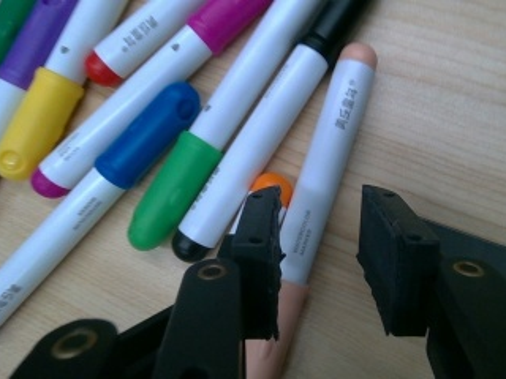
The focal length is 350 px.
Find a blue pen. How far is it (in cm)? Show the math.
Position in the image: (124, 163)
Edge pixels: (60, 203), (88, 229)
Span in pixels = √((88 - 60)² + (229 - 203)²) = 38 px
Actual span ≈ 1.4 cm
Distance = focal length · actual span / span in pixels = 350 · 1.4 / 38 = 12.9 cm
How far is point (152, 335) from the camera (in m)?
0.066
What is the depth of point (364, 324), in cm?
12.5
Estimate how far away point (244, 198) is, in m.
0.128
